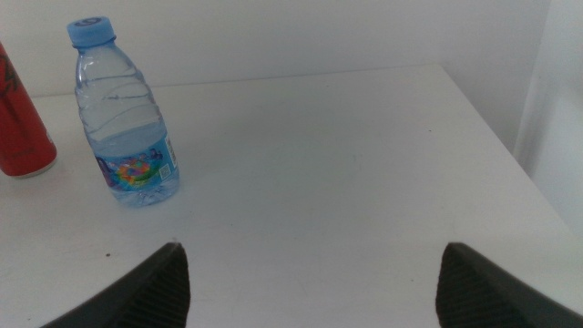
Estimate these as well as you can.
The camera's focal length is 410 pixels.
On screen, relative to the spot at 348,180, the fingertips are lower.
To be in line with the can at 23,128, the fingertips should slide 280mm to the left.
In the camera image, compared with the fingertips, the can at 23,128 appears higher.
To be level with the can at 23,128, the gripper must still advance 303mm.
